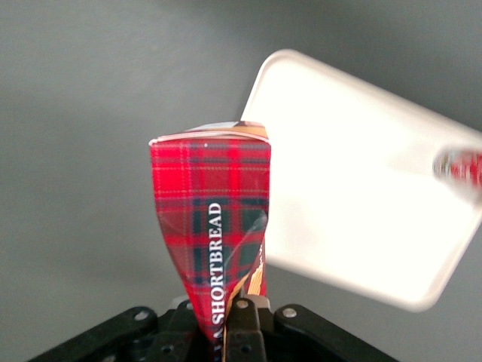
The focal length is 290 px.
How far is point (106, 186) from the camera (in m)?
0.383
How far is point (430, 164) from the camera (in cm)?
41.1
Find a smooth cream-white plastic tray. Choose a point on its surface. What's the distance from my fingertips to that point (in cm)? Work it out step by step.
Where the fingertips would meet: pixel (221, 278), depth ≈ 16.3 cm
Smooth cream-white plastic tray: pixel (365, 222), depth ≈ 42.0 cm
Forward = object depth − fingertip depth = 42.0 − 16.3 = 25.7 cm
Right of the fingertips ≈ 18.9 cm
Down from the fingertips ≈ 0.2 cm
Total distance = √(forward² + right² + down²) = √(25.7² + 18.9² + 0.2²) = 31.9 cm
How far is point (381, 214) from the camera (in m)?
0.419
